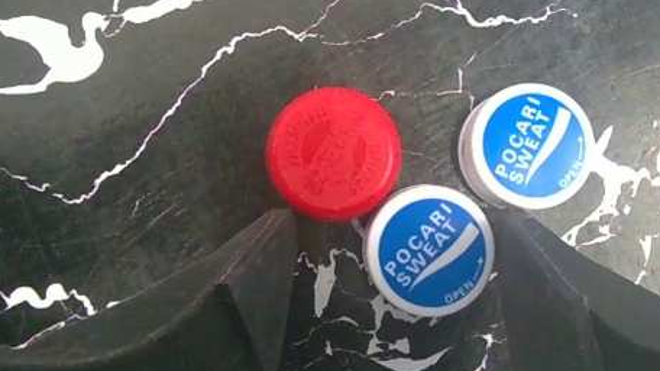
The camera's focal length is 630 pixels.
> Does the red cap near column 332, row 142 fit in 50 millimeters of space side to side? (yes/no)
yes
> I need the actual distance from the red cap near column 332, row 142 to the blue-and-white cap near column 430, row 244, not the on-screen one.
33 millimeters
